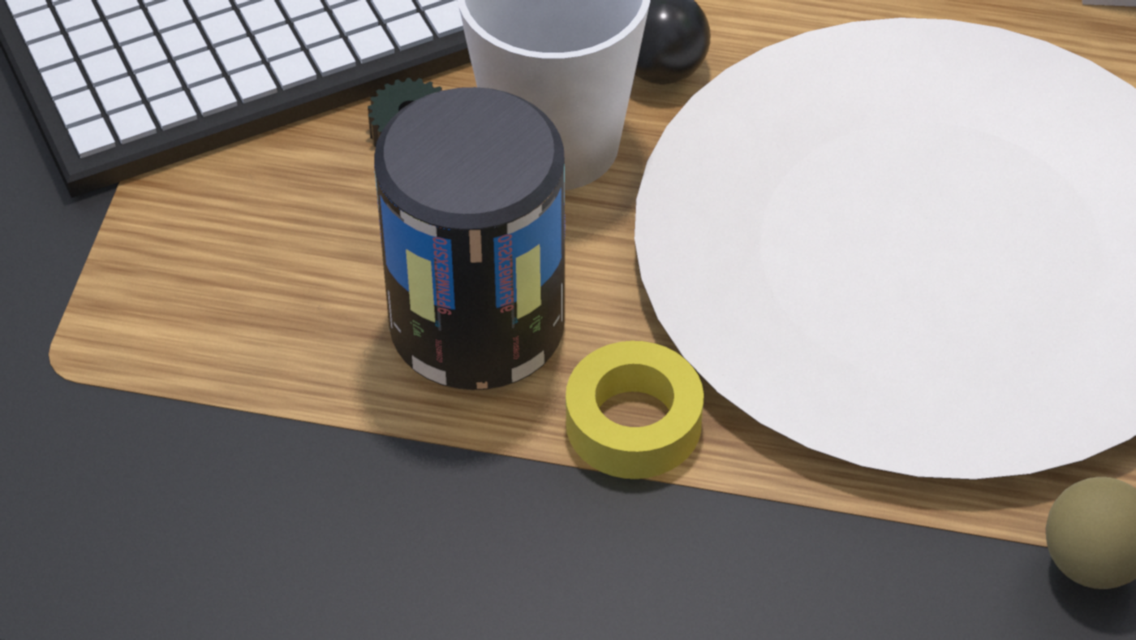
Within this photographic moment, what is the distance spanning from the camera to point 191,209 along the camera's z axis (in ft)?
3.594

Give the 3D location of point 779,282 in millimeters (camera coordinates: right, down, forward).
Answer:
(90, -16, 1064)

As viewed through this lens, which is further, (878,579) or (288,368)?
(288,368)

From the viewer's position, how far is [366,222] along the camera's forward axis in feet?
3.578

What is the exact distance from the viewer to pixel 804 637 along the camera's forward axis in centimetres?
96.1

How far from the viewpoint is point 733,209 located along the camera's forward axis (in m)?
1.084

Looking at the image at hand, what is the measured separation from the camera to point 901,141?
111.4 cm

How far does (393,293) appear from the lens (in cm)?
100.9

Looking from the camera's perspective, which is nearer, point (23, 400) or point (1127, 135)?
point (23, 400)

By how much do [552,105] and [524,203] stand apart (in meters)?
0.105

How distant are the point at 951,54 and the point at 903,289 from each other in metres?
0.134

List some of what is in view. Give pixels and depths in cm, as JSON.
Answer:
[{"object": "can", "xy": [472, 236], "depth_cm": 95.3}]

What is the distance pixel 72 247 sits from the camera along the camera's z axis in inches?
42.64

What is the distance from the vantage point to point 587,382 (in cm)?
101.3

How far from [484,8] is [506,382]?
0.546 ft

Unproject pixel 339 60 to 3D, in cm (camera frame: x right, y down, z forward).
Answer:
(-10.3, -11.7, 112.8)

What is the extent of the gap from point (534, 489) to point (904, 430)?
0.151m
